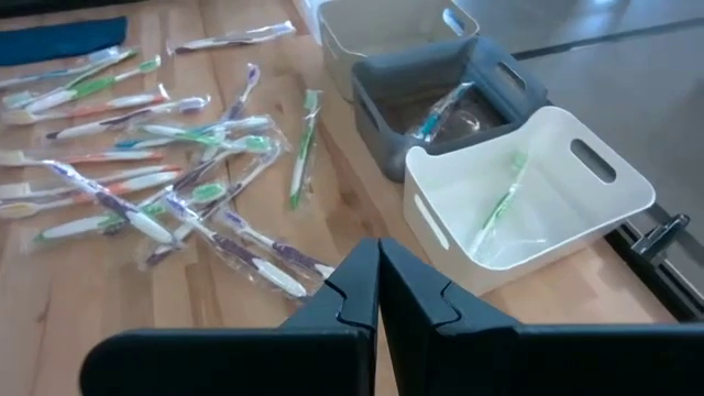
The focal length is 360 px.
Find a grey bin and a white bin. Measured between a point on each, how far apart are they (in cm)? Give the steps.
Grey bin: at (402, 80), depth: about 45.5 cm
White bin: at (573, 204), depth: about 38.8 cm
Difference in the image plane: about 23.7 cm
Depth difference = 45.5 - 38.8 = 6.7 cm
Total distance = sqrt(difference in the image plane^2 + depth difference^2) = sqrt(23.7^2 + 6.7^2) = 24.6 cm
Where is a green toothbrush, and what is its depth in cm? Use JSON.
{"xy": [91, 87], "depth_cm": 49.8}
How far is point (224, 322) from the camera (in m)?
0.313
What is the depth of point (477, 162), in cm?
39.5
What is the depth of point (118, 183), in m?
0.395
